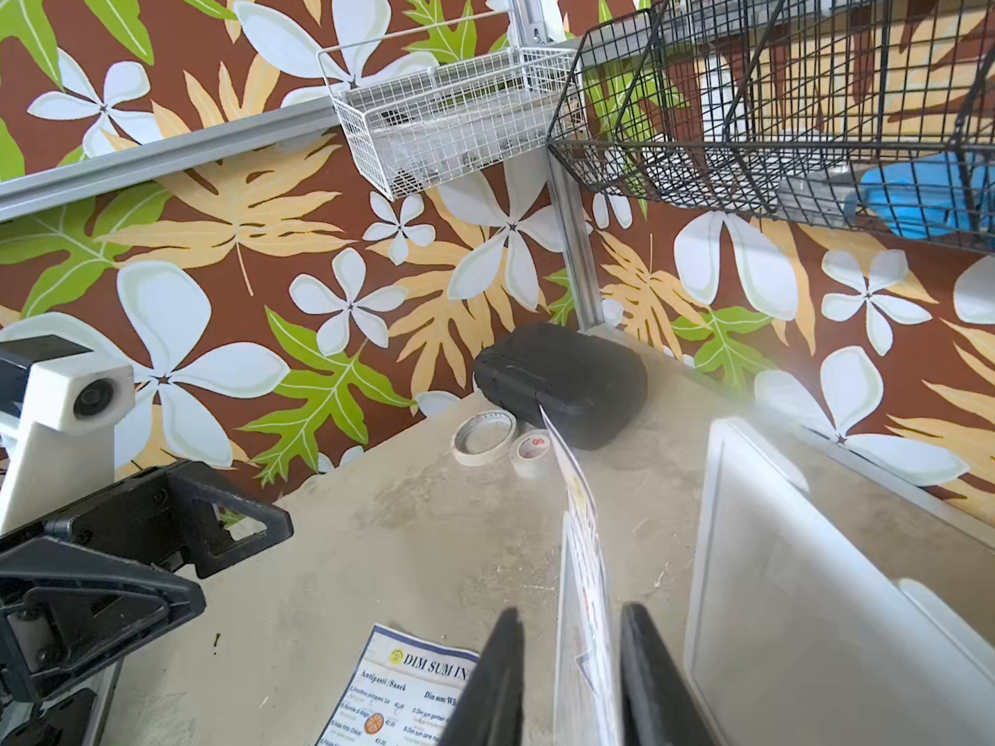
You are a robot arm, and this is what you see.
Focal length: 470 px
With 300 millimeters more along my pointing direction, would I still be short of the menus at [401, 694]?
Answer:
no
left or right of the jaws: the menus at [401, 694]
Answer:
Hmm, left.
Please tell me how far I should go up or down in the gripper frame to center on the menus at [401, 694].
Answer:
Move 321 millimeters down.
